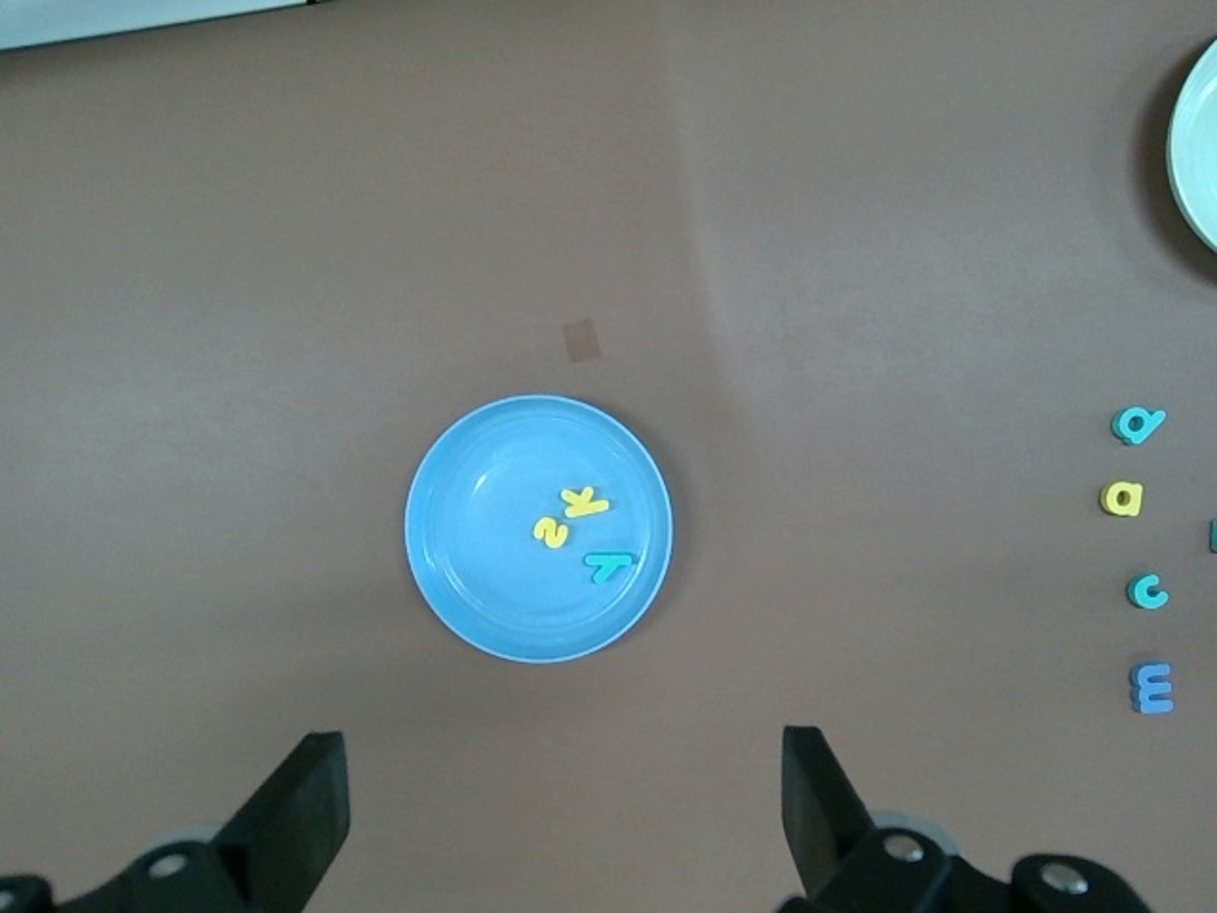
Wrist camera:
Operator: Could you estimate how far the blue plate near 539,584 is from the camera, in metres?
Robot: 0.56 m
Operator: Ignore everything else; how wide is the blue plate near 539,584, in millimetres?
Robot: 196 mm
